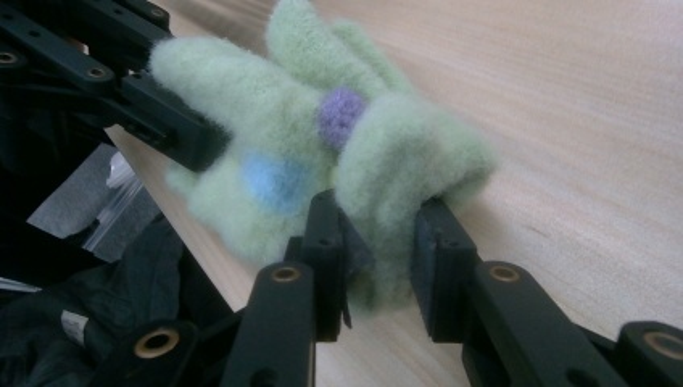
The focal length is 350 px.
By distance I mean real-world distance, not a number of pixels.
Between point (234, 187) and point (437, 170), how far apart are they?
70 millimetres

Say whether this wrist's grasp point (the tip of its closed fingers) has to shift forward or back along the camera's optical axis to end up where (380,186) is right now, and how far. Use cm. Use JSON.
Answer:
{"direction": "back", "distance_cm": 2.9}

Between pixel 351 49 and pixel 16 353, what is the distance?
1.171 ft

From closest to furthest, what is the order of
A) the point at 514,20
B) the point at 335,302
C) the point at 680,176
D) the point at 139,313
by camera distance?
the point at 335,302 → the point at 680,176 → the point at 514,20 → the point at 139,313

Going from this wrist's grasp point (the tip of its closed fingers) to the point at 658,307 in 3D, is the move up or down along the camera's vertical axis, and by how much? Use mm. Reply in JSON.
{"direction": "down", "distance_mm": 24}

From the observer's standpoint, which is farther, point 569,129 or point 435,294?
point 569,129

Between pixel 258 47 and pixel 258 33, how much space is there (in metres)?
0.014

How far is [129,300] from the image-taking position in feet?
0.965

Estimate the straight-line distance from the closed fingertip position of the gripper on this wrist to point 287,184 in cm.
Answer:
2.9

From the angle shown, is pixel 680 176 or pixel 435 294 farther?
pixel 680 176

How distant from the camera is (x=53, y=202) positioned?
4.884 ft

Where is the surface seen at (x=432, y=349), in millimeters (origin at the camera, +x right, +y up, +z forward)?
(29, -50, 112)

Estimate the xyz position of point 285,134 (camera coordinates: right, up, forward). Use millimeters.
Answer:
(-17, 19, 111)

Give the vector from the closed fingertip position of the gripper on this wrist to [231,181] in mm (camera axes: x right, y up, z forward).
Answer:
(-47, 11, 9)

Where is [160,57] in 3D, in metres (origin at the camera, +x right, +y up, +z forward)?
(-0.059, 0.045, 0.115)

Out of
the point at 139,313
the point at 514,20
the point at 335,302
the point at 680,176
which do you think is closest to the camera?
the point at 335,302

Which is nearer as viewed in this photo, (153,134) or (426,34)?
(153,134)

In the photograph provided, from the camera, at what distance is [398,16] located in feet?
0.586

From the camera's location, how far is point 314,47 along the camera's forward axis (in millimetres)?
100

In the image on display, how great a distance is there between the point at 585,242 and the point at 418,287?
0.061m

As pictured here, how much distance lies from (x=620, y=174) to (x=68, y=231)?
1.703m

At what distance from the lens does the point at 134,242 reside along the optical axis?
0.327 m

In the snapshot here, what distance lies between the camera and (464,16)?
0.526 feet

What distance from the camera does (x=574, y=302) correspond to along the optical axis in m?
0.101

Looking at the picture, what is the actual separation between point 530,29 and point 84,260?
55.4cm

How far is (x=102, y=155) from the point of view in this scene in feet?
4.757

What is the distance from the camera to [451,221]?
8.0 centimetres
